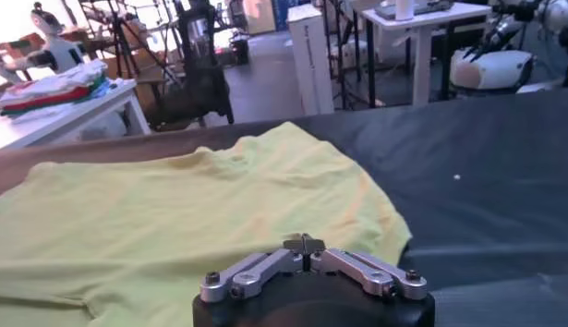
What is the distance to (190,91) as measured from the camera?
6.077 feet

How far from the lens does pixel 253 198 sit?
352 millimetres

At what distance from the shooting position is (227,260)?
27.5 centimetres

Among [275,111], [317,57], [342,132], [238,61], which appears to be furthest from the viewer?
[238,61]

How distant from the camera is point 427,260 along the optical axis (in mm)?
239

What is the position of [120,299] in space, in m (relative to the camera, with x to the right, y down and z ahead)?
(-0.141, 0.117, 0.259)

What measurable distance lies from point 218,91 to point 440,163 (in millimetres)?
1841

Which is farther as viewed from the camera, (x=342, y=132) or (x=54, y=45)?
(x=54, y=45)

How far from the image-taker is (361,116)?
0.49 metres

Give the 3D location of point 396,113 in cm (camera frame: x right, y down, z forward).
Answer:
(17.8, -7.9, 48.0)

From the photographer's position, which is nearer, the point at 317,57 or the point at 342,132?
the point at 342,132

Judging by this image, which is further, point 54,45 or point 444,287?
point 54,45

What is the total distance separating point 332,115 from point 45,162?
0.51 meters

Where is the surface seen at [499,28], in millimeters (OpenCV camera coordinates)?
(1173, -736, 1648)

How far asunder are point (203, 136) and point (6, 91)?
917 mm

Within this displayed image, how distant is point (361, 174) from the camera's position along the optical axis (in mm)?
349

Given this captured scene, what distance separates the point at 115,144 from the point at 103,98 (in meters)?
0.56

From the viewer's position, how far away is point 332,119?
502mm

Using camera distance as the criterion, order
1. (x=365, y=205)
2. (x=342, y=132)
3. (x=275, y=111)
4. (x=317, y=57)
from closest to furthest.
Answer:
(x=365, y=205) < (x=342, y=132) < (x=317, y=57) < (x=275, y=111)

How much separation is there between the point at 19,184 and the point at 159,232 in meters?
0.36

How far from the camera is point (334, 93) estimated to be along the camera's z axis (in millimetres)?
3084

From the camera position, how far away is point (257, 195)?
0.35 meters

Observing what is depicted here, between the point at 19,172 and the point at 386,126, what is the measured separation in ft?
2.12
